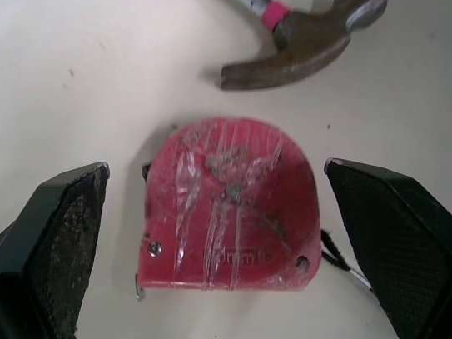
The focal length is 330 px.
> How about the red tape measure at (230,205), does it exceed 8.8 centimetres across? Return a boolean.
false
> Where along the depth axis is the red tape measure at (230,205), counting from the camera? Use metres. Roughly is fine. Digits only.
0.10
